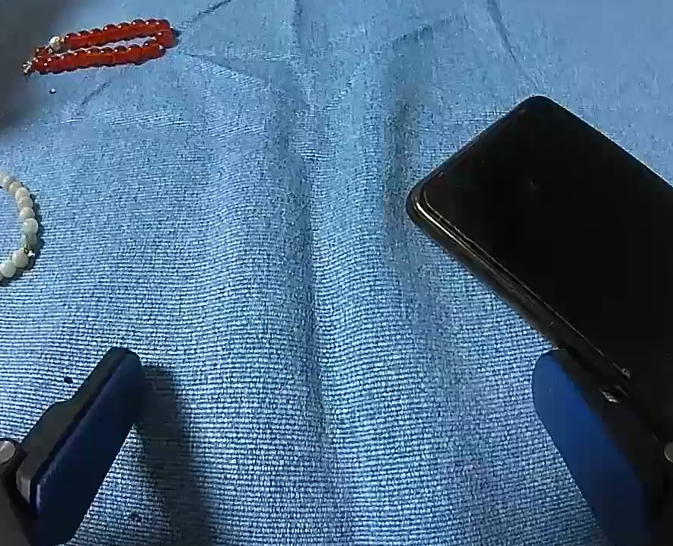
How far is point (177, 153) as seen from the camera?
0.153m

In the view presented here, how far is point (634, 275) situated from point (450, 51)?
11.8cm

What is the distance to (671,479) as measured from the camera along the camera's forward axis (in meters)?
0.058

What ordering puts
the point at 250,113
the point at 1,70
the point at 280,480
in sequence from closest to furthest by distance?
the point at 280,480, the point at 250,113, the point at 1,70

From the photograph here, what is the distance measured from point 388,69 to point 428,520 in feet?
0.512

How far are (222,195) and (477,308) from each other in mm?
84

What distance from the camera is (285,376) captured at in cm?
11.8

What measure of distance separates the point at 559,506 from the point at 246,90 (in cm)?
17.3

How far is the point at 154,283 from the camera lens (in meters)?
0.131

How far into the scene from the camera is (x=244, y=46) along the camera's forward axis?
0.180 metres

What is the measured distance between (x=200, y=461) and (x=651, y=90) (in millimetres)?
229

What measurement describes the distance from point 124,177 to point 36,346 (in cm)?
6.6

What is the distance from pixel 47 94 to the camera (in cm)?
17.4

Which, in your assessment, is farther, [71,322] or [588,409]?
[71,322]

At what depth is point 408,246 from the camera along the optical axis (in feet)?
0.441

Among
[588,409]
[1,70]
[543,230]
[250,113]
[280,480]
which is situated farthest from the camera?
[1,70]

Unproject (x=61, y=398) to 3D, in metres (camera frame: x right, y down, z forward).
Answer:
(-0.078, 0.038, 0.114)

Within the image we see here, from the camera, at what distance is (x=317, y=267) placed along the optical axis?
0.132 m

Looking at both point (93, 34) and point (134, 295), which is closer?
point (134, 295)

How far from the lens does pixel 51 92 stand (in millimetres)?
174

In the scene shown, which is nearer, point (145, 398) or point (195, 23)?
point (145, 398)

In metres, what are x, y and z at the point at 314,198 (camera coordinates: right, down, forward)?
(-0.007, -0.023, 0.143)

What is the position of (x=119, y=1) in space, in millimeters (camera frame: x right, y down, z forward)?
(-122, -146, 206)
